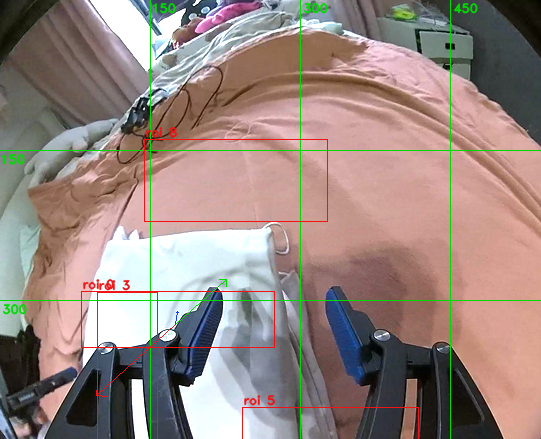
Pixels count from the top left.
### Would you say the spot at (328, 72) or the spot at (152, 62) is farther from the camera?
the spot at (152, 62)

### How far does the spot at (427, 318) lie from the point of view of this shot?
12.6 centimetres

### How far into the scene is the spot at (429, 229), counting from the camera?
16.1 centimetres

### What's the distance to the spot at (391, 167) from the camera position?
21.1 centimetres

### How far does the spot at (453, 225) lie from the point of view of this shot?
15.1 centimetres

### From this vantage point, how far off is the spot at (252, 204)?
26.3 centimetres

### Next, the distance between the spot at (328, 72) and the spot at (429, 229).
34.1 centimetres

